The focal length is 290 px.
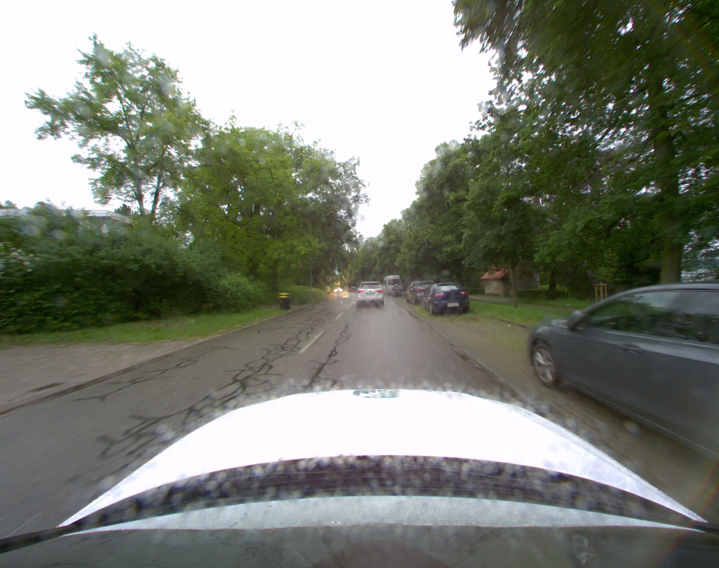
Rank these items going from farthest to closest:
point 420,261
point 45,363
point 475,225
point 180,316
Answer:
point 420,261
point 475,225
point 180,316
point 45,363

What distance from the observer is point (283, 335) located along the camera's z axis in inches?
345

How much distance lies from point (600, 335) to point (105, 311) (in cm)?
1326

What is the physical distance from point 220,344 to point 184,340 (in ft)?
4.75

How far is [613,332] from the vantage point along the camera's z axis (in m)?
2.70

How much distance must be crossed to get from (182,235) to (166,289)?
16.9ft

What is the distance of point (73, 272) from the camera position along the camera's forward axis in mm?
9122

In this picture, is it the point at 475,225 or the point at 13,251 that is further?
the point at 475,225

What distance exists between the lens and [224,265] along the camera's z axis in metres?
17.2

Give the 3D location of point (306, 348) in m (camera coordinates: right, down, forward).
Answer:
(-1.22, 1.49, 6.84)

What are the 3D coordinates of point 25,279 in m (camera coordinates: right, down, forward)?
(-9.43, -0.14, 8.65)

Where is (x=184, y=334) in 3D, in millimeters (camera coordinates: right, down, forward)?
(-5359, 1529, 9172)

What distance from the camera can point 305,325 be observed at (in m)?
10.7

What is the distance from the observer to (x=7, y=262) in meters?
8.41

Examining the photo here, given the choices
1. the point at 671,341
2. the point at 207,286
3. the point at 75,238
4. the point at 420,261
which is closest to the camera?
the point at 671,341

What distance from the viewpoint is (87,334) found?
8.70 m

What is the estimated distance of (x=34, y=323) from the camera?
30.2 feet

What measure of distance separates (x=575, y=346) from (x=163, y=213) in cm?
1979

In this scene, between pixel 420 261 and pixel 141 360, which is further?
pixel 420 261

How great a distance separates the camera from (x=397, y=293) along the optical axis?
31.2 m

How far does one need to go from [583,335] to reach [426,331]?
5720mm

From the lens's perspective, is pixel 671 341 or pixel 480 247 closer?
pixel 671 341

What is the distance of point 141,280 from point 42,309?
257 cm
